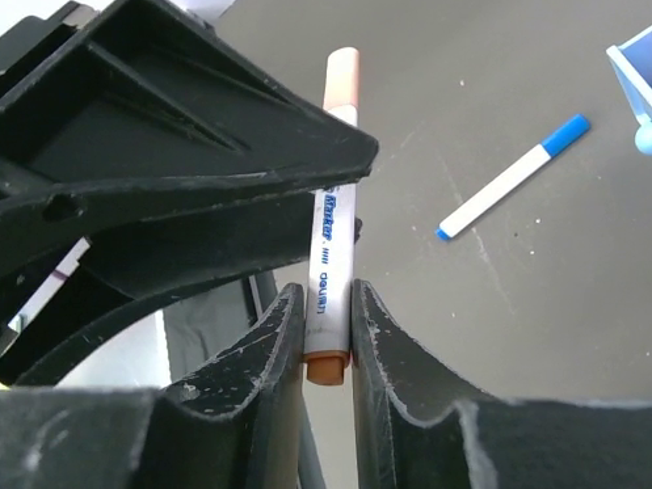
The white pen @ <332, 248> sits 150 mm from the camera.
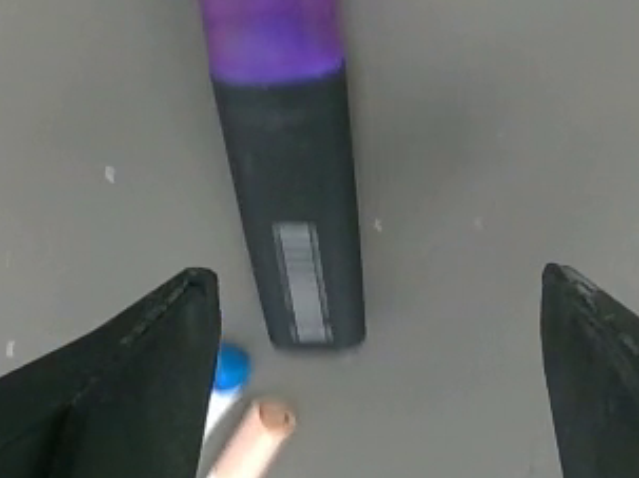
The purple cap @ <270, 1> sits 151 mm from the camera.
